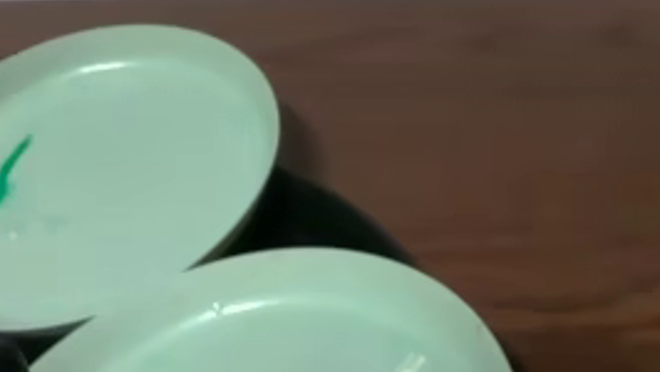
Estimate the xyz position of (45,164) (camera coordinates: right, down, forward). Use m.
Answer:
(-0.136, -0.011, 0.405)

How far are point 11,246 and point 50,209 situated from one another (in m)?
0.024

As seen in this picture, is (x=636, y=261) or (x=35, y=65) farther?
(x=35, y=65)

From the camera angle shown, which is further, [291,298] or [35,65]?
[35,65]

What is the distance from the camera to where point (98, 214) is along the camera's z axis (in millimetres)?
381

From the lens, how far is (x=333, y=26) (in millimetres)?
562

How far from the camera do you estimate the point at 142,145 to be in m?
0.406

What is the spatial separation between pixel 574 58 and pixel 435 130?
118mm

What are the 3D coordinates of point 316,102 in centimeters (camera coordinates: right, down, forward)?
(-0.7, -5.0, 48.2)

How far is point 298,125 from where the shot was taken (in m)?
0.463

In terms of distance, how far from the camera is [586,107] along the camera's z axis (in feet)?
1.458

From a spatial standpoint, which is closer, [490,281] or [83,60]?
[490,281]

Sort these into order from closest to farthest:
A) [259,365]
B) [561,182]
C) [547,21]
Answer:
[259,365] → [561,182] → [547,21]

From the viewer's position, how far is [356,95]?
483mm

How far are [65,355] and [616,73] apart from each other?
0.340 m

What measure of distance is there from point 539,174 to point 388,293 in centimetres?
13.9

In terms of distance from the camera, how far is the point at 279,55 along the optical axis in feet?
1.754

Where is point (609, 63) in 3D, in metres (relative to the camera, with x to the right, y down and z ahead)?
(0.174, -0.076, 0.484)

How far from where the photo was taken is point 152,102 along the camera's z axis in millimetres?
424

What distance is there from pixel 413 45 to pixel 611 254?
23.0 cm

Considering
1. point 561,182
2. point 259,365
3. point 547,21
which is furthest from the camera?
point 547,21

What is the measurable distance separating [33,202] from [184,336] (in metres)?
0.121

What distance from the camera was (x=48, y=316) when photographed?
1.135 ft
